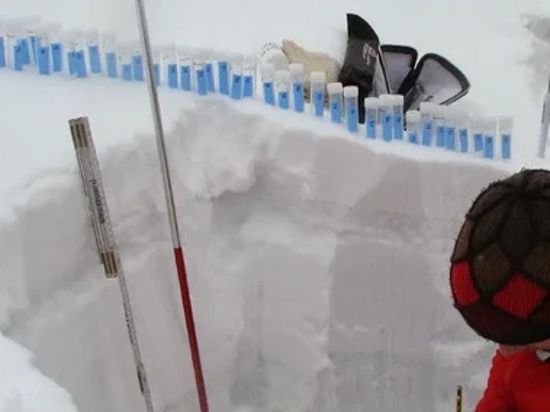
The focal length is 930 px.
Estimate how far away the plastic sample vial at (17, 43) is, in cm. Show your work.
Edges: (14, 22), (22, 70)
Real size ≈ 11.7 cm
Size in pixels = √((22 - 14)² + (70 - 22)²) = 49 px
Distance from the camera = focal length · real size / size in pixels = 930 · 11.7 / 49 = 222.1 cm
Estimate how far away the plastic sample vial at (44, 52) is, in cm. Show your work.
Edges: (42, 29), (44, 75)
Real size ≈ 11.2 cm
Size in pixels = √((44 - 42)² + (75 - 29)²) = 46 px
Distance from the camera = focal length · real size / size in pixels = 930 · 11.2 / 46 = 226.4 cm
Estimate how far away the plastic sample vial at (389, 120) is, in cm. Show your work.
Edges: (390, 94), (390, 141)
Real size ≈ 11.1 cm
Size in pixels = 141 - 94 = 47 px
Distance from the camera = focal length · real size / size in pixels = 930 · 11.1 / 47 = 219.6 cm
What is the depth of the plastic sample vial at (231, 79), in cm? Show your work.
Edges: (237, 53), (235, 99)
Real size ≈ 11.2 cm
Size in pixels = √((237 - 235)² + (99 - 53)²) = 46 px
Distance from the camera = focal length · real size / size in pixels = 930 · 11.2 / 46 = 226.4 cm
